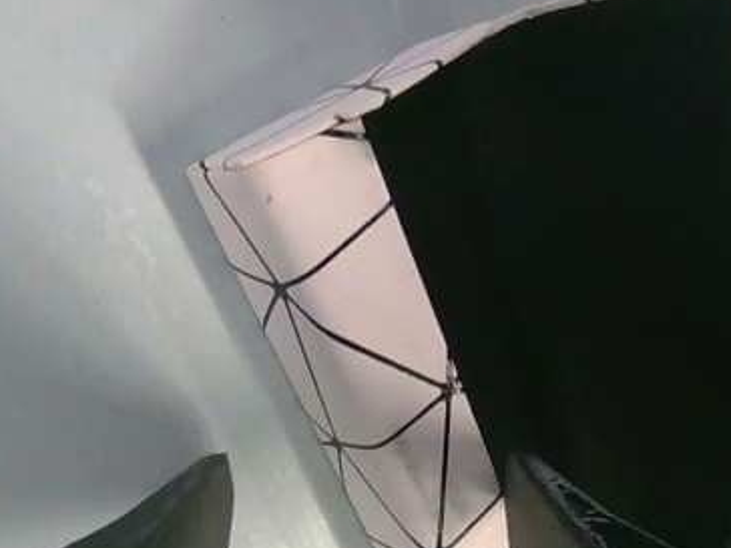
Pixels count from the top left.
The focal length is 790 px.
- the depth at the spot at pixel <205, 65> in cm?
- Approximately 13.8 centimetres.
- the depth at the spot at pixel <1, 420> in cm?
- Approximately 12.7 centimetres.
- the depth at the spot at pixel <191, 314> in cm?
- Approximately 14.3 centimetres.
- the depth at the spot at pixel <310, 478> in cm?
- Approximately 16.2 centimetres.
- the depth at the spot at pixel <5, 326> in cm?
- Approximately 12.6 centimetres.
